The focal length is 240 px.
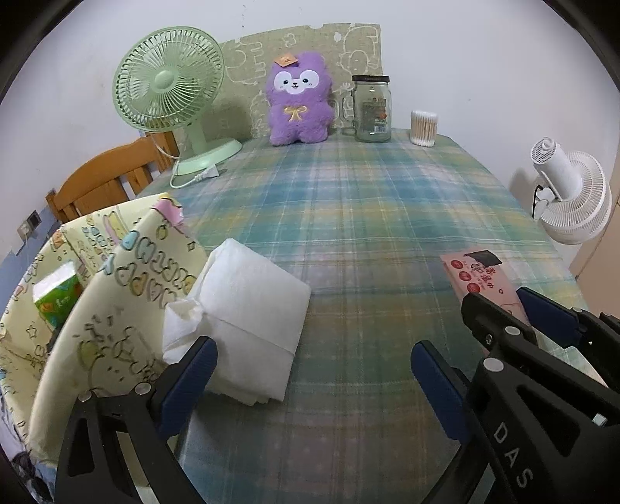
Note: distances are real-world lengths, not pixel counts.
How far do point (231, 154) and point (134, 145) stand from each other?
379 millimetres

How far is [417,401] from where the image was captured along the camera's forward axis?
113mm

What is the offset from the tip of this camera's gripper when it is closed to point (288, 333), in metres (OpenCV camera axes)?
(-0.014, 0.002, 0.005)

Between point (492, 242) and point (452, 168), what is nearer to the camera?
point (492, 242)

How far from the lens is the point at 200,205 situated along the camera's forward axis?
303 millimetres

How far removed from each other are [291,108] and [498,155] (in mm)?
570

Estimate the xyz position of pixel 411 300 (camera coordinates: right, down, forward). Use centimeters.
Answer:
(7.1, 2.1, 16.2)

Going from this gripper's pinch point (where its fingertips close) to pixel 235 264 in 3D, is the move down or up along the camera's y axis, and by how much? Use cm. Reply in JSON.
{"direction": "up", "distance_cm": 3.8}

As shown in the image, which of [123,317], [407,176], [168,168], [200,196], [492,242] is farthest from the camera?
[168,168]

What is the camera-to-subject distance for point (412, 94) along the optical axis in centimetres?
40.6

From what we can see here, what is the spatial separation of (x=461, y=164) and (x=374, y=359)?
37.8 cm

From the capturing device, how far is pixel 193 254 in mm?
129

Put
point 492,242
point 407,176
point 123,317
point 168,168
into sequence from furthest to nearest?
1. point 168,168
2. point 407,176
3. point 492,242
4. point 123,317

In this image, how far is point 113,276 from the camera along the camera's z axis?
74 millimetres

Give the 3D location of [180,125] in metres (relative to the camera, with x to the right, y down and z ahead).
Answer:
(-0.249, -0.275, 0.339)

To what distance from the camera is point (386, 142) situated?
406mm

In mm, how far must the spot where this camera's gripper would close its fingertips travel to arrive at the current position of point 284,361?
23

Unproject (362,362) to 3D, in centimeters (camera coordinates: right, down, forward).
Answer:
(3.0, 5.6, 13.6)

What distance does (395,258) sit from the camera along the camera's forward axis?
192mm

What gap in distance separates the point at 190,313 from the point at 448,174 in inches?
14.50

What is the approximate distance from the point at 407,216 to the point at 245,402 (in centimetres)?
22.0

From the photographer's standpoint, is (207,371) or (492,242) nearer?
(207,371)

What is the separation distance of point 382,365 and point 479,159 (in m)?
0.66

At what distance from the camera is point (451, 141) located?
1.395ft

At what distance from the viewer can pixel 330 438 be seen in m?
0.11

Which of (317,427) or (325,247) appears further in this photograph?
(325,247)

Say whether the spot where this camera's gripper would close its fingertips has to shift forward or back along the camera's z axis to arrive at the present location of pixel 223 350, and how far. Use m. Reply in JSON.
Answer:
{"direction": "back", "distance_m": 0.024}
